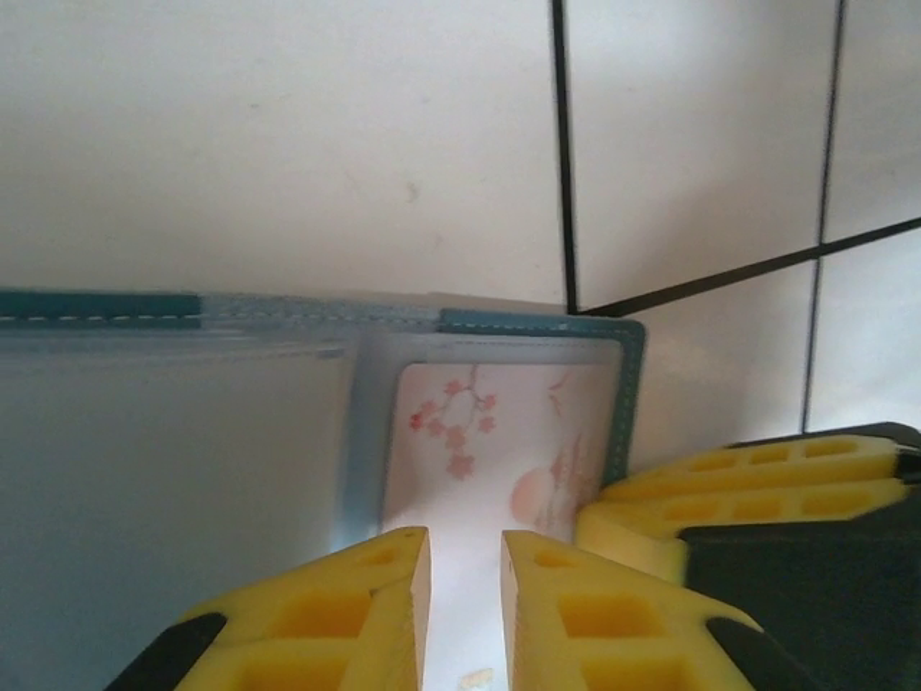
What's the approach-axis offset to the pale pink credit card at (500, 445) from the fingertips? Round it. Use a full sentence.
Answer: Looking down the gripper's axis, the fingertips are behind the pale pink credit card at (500, 445) by 3 centimeters.
